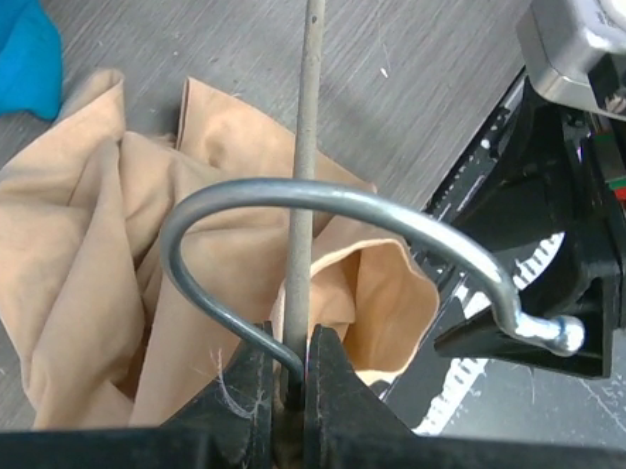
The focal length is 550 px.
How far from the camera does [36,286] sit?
29.8 cm

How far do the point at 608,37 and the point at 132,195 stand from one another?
243 mm

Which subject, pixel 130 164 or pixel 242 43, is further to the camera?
pixel 242 43

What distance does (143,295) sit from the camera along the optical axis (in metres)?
0.31

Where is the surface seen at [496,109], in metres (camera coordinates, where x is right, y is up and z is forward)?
(0.160, 0.109, 0.497)

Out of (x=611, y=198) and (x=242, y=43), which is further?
(x=242, y=43)

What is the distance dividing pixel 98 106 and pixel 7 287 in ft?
0.40

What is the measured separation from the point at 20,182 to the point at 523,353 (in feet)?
0.93

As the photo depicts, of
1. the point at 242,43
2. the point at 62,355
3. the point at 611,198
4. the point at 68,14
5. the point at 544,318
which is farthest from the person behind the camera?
the point at 242,43

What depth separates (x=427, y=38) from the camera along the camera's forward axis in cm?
47.0

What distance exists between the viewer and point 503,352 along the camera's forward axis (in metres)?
0.27

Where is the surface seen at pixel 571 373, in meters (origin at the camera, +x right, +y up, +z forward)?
(0.122, -0.066, 0.260)

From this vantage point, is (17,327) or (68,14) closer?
(17,327)

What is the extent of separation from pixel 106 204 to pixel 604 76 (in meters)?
0.24

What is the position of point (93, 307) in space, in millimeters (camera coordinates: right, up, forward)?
(-114, -38, 283)

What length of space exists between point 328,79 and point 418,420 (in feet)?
0.96

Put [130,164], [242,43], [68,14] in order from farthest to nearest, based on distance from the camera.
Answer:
1. [242,43]
2. [68,14]
3. [130,164]

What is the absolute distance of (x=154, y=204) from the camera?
32.1cm

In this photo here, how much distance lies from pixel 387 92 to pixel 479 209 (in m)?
0.20

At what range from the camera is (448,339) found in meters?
0.28

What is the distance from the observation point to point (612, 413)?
21.35 inches

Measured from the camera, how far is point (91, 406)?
296 mm

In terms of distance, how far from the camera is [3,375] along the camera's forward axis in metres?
0.37
